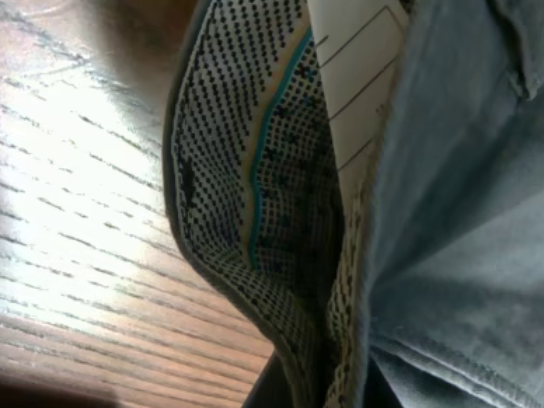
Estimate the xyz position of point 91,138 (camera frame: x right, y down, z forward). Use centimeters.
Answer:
(-4.0, -1.5, 10.7)

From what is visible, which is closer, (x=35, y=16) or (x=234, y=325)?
(x=35, y=16)

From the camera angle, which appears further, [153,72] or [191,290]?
[191,290]

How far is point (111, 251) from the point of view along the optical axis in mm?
126

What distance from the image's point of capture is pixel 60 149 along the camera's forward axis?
10.7cm

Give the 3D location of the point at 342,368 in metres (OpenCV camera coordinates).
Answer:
(0.012, 0.027, 0.074)

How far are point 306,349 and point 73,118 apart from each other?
7.0 cm

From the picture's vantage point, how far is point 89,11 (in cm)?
9.2

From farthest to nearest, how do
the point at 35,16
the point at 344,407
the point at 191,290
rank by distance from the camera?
the point at 191,290
the point at 35,16
the point at 344,407

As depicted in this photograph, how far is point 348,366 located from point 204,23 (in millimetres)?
68

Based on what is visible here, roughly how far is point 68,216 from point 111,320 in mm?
38

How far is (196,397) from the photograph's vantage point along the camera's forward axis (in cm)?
16.8

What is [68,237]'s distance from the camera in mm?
121

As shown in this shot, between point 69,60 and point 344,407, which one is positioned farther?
point 69,60

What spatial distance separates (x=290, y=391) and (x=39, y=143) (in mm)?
78

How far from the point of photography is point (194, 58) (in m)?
0.090

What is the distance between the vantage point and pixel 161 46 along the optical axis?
98 mm

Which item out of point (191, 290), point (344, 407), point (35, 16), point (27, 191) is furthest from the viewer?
point (191, 290)

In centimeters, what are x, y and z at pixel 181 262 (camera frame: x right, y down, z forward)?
(-2.5, 1.6, 13.2)

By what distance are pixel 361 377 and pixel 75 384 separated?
116 mm

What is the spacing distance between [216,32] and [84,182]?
5.0 centimetres

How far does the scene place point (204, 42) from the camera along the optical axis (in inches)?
3.51

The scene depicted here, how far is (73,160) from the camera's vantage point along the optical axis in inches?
4.31
